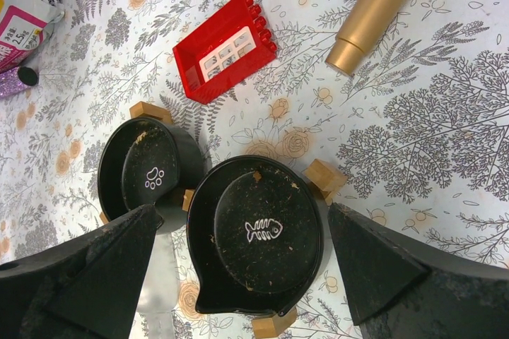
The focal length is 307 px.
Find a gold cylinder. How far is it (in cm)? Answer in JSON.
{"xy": [364, 32], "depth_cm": 23.7}
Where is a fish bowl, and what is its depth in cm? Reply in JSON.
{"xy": [238, 283], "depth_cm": 27.5}
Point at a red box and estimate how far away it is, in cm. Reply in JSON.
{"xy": [225, 47], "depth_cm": 33.6}
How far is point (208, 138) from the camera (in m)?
0.343
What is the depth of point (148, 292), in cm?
37.2
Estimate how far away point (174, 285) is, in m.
0.353
